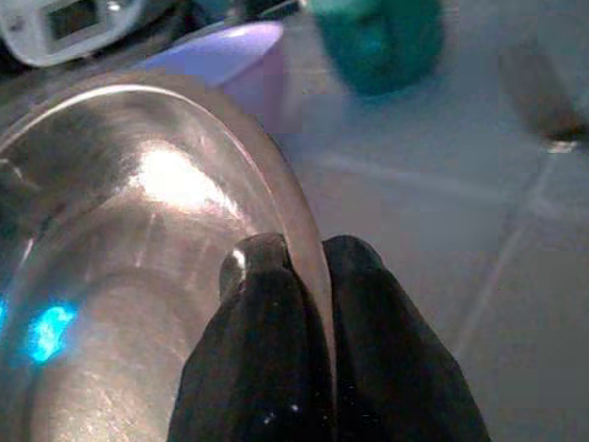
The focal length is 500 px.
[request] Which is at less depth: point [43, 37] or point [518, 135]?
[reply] Point [43, 37] and point [518, 135] differ in depth, and the closer of them is point [518, 135].
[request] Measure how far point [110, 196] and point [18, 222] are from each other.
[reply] Between point [110, 196] and point [18, 222], the distance is 3.7cm.
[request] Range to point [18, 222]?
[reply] The camera is separated from point [18, 222] by 16.4cm.
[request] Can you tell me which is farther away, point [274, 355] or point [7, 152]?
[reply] Between point [274, 355] and point [7, 152], the object deeper in the scene is point [7, 152].
